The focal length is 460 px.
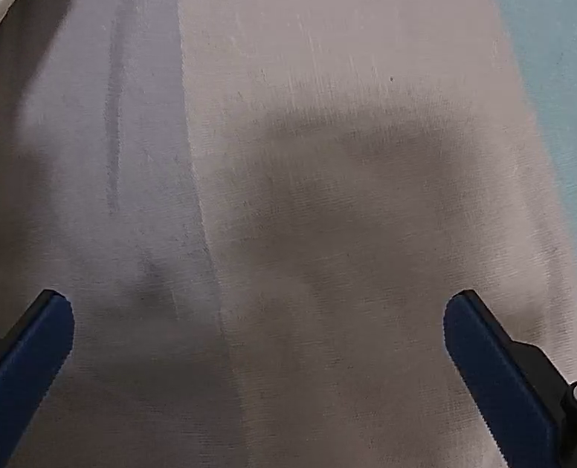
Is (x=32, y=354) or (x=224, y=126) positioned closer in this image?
(x=32, y=354)

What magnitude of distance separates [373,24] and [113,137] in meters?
0.112

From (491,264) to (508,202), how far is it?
0.023 m

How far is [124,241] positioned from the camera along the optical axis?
0.163 m

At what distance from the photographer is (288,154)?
162 mm

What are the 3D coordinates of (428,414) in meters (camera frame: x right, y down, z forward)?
(0.051, 0.067, 0.154)

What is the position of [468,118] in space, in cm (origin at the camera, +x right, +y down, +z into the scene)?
(6.8, -4.2, 15.9)

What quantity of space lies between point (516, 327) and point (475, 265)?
0.028 m

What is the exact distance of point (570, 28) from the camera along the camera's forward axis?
0.157 m

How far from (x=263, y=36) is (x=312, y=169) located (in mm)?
57

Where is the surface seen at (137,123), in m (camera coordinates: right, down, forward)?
(-0.058, -0.042, 0.166)

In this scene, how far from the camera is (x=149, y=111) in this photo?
166 millimetres

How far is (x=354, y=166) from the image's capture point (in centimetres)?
16.0

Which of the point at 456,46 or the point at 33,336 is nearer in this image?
the point at 33,336

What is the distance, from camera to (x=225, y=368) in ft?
0.521

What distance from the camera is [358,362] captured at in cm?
15.7

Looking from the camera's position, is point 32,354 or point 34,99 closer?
point 32,354

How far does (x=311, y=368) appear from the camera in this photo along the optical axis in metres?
0.158

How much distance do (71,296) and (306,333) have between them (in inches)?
3.55

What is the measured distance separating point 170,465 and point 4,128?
156mm

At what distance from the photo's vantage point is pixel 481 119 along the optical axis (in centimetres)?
15.8
